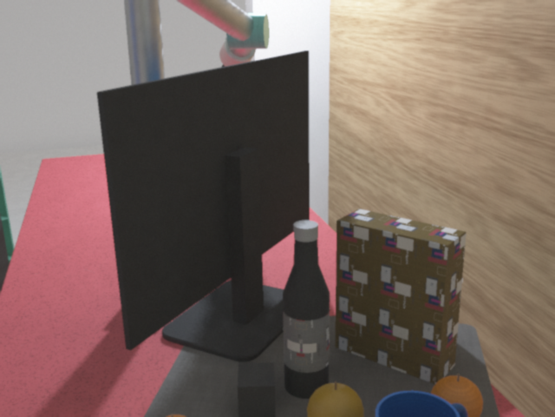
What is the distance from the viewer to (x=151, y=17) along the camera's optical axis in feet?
3.184

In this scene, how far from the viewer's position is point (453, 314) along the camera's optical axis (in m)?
0.831

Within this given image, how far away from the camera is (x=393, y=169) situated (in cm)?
180.5

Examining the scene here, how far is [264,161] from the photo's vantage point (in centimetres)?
100.6

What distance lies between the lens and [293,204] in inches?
44.22

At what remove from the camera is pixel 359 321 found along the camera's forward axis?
2.896ft

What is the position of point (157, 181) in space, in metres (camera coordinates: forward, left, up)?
(0.769, 0.149, 0.034)

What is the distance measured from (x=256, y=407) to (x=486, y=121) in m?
0.858

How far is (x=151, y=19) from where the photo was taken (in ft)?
3.186

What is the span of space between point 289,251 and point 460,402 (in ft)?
1.954

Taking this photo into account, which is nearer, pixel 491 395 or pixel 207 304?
pixel 491 395

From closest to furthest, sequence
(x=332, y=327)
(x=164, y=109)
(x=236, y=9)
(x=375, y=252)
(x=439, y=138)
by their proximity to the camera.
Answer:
(x=164, y=109)
(x=375, y=252)
(x=332, y=327)
(x=236, y=9)
(x=439, y=138)

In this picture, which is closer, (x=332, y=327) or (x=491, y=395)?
(x=491, y=395)

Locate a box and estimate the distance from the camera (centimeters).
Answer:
[399, 292], 82.8 centimeters

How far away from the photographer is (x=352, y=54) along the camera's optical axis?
6.579 ft

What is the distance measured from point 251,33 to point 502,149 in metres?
0.570

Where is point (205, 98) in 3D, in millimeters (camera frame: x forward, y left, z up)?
(835, 97, 147)

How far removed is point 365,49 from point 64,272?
115.4cm
